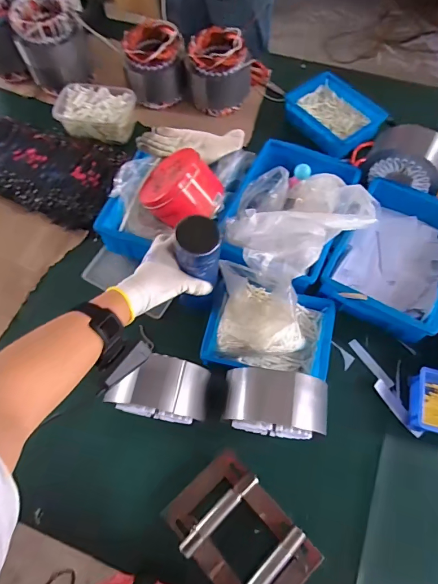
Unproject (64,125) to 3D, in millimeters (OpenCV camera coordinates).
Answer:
(-354, -382, 863)

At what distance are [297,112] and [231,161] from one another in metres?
0.242

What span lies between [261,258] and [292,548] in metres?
0.422

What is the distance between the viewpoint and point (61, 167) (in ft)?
2.747

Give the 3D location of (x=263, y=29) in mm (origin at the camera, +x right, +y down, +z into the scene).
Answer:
(137, -805, 1152)

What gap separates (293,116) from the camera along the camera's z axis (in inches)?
34.36

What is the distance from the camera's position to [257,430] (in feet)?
1.677

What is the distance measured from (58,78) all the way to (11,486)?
976 millimetres

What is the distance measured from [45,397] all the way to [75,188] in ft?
1.832

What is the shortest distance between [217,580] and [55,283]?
0.571m

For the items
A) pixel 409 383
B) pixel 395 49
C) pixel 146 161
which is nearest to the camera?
pixel 409 383

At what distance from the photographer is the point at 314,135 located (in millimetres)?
849

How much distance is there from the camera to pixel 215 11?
1.140 m

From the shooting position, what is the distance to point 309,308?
667 millimetres

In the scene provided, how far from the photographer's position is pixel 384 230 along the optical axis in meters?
0.741

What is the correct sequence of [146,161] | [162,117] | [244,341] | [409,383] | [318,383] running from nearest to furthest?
1. [318,383]
2. [244,341]
3. [409,383]
4. [146,161]
5. [162,117]

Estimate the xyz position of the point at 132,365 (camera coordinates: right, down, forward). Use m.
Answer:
(-0.103, 0.088, 0.448)

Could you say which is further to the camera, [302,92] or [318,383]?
[302,92]

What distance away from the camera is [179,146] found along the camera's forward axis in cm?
76.4

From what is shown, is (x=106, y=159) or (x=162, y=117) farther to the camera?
(x=162, y=117)

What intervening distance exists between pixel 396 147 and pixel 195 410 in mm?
617

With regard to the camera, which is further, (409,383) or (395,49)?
(395,49)

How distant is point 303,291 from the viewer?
2.264 ft
